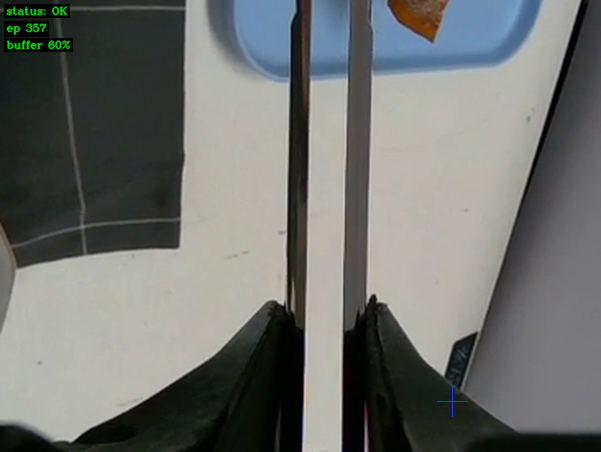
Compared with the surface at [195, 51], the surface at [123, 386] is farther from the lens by 0.069 m.
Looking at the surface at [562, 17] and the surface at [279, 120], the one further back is the surface at [562, 17].
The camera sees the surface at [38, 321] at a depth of 0.312 m.
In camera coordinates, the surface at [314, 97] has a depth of 0.344 m.
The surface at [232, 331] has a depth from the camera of 0.392 m.
